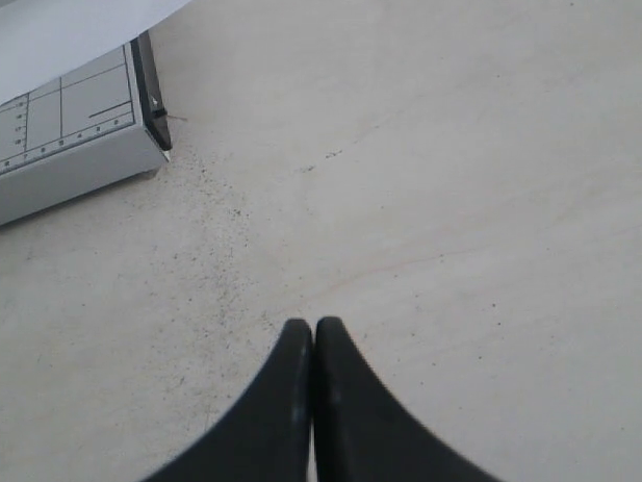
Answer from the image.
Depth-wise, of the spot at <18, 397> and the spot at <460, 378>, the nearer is the spot at <460, 378>.
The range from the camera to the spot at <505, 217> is twenty-three centimetres.
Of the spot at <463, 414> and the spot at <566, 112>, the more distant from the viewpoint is the spot at <566, 112>.
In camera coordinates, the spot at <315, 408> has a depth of ten centimetres.
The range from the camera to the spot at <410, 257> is twenty-three centimetres.
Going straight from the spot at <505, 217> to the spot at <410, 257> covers five centimetres.
